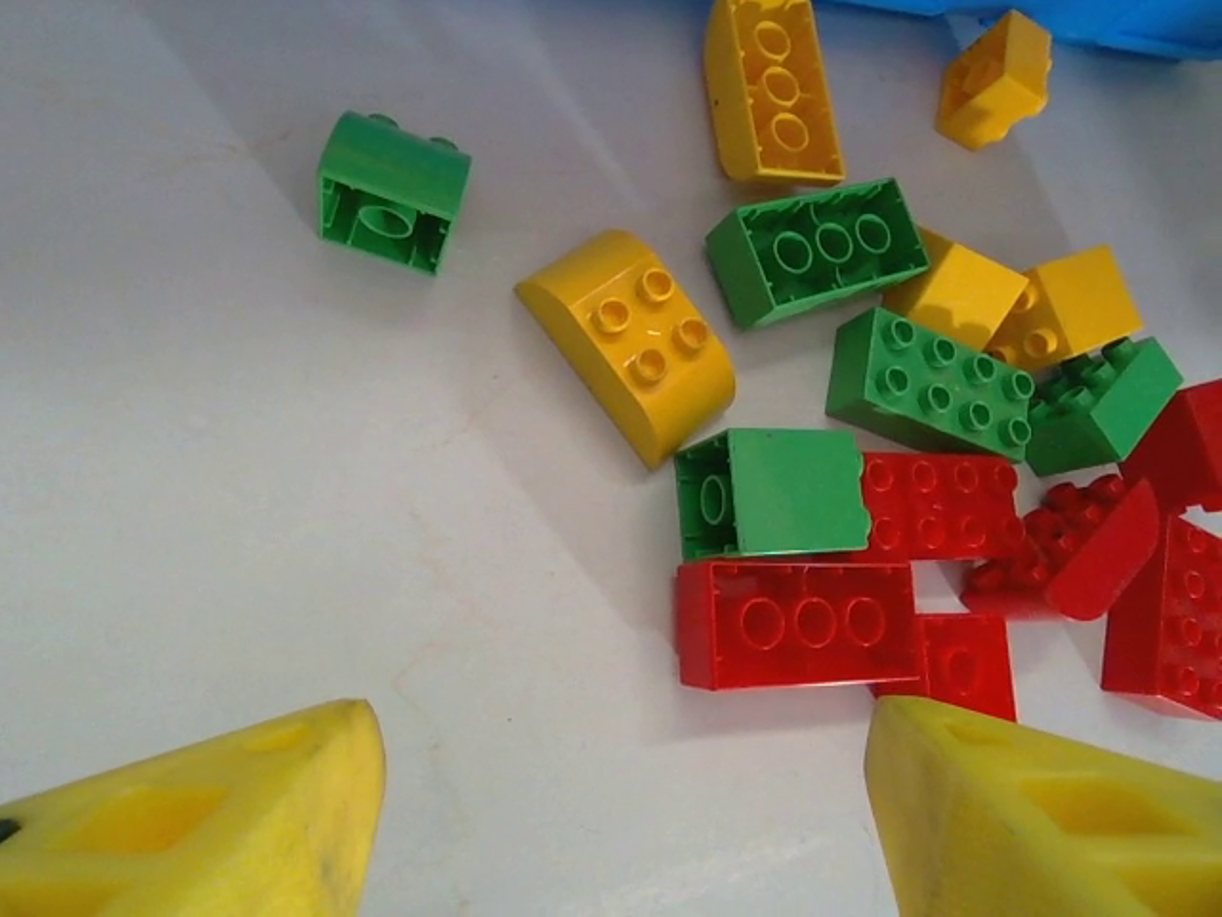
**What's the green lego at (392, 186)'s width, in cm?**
3.1cm

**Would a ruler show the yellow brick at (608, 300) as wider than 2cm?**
Yes

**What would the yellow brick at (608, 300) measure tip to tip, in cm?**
5.8cm

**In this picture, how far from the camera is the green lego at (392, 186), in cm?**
16.9cm

